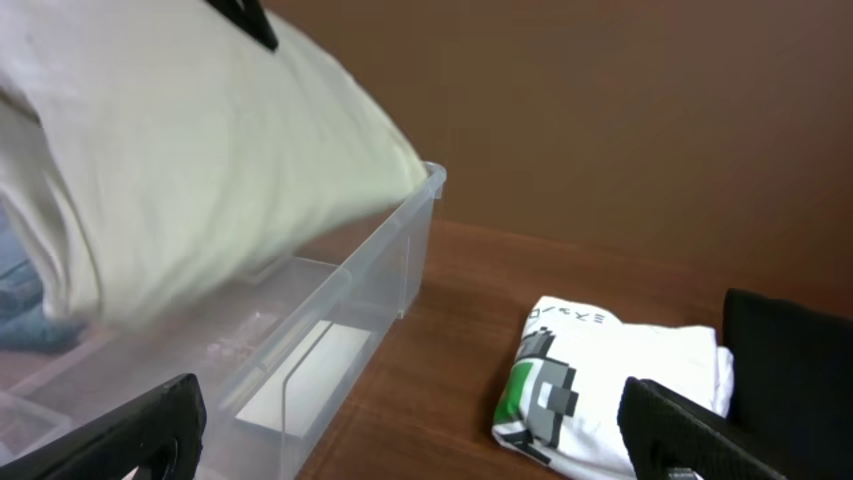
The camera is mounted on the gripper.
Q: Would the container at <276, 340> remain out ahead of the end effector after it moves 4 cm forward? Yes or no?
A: Yes.
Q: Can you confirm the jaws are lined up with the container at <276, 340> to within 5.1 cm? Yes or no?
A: No.
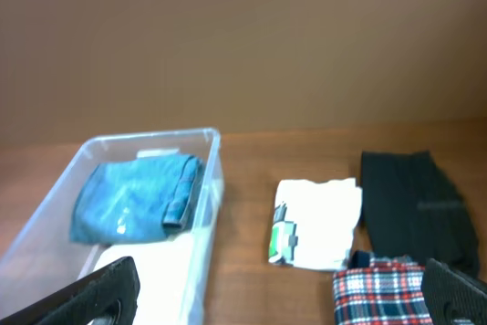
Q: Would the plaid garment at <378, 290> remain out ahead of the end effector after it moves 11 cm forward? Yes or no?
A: Yes.
